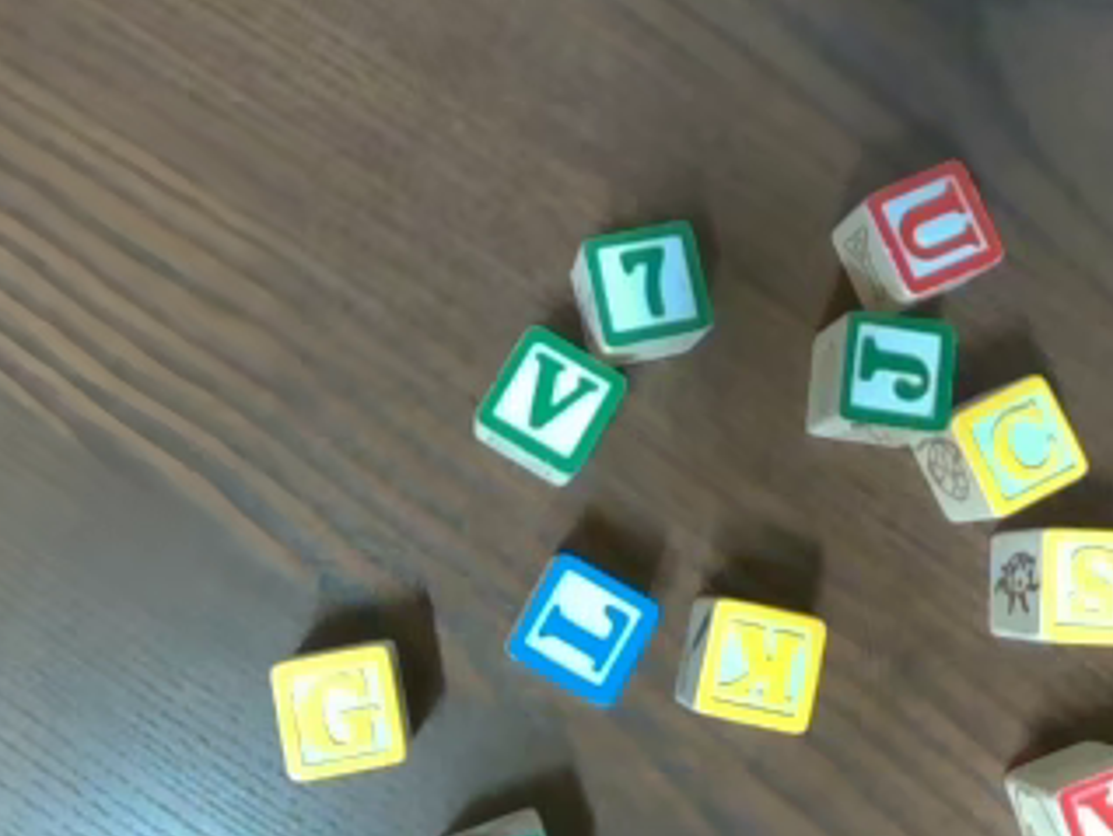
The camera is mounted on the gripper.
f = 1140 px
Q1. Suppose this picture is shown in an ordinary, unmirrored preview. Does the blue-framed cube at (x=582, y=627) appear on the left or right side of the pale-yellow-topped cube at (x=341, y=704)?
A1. Right

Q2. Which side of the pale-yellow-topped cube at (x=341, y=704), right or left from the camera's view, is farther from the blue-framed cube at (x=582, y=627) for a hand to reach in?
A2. Left

